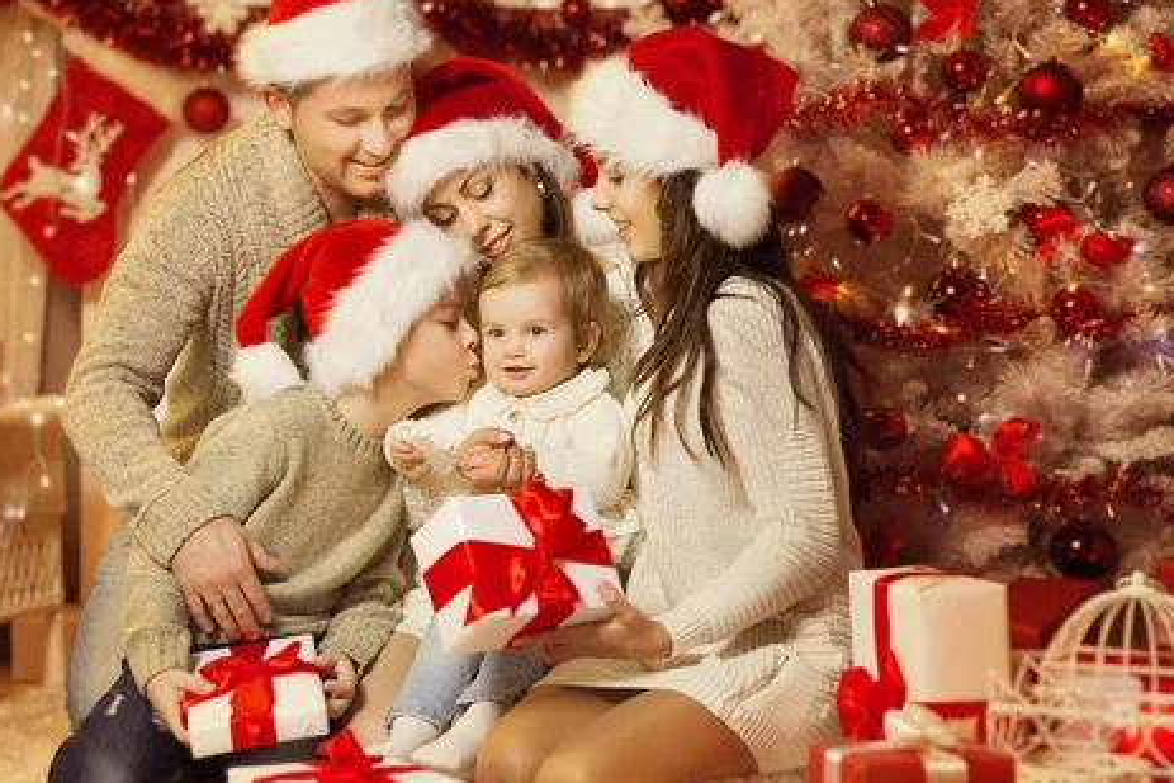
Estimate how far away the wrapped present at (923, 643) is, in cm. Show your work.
Opposite edges: (840, 678), (1010, 677)
True size ~ 24.2 cm
Apparent size = sqrt((1010 - 840)**2 + (678 - 677)**2) = 170 px
Focal length ~ 1870 px
Distance from the camera = focal length * true size / apparent size = 1870 * 24.2 / 170 = 266.2 cm
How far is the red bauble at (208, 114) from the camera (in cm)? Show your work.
Opposite edges: (180, 110), (230, 110)
True size ~ 13.1 cm
Apparent size = 230 - 180 = 50 px
Distance from the camera = focal length * true size / apparent size = 1870 * 13.1 / 50 = 489.9 cm
